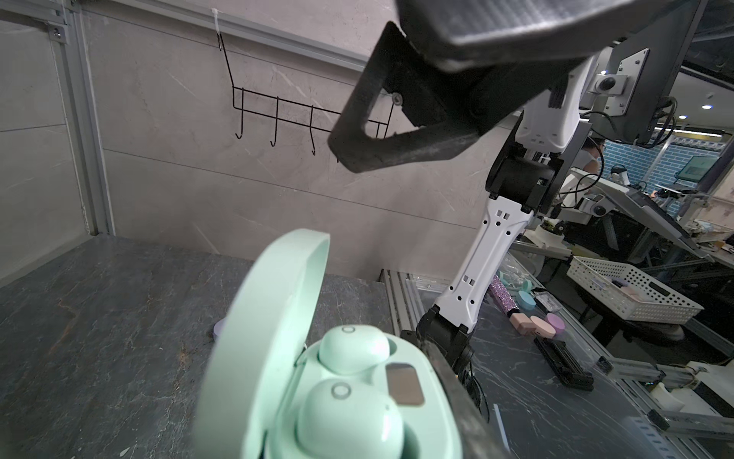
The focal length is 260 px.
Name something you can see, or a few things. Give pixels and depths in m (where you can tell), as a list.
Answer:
- small grey rectangular panel (403,383)
- mint-green plastic charging case (426,433): 0.056 m

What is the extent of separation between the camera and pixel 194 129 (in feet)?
1.92

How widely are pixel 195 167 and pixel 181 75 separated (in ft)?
0.61

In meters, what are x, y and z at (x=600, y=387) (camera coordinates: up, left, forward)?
(-0.348, -0.509, 0.558)

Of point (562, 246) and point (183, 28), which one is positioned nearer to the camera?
point (183, 28)

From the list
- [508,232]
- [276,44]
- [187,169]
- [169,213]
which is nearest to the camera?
[508,232]

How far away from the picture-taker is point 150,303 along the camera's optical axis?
1.570ft

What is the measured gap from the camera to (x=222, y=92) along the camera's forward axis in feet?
1.83

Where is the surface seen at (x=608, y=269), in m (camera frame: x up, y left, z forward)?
(-0.220, -1.085, 1.150)

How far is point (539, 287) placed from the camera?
89.2cm

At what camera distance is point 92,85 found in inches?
21.20

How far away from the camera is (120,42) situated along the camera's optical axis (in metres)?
0.52

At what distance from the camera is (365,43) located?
53.6cm

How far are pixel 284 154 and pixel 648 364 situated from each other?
101.0 centimetres

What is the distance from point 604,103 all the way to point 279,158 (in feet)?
2.53

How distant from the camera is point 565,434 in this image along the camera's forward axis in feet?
1.47

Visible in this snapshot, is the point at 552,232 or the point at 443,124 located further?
the point at 552,232

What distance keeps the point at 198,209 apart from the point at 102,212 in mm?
217
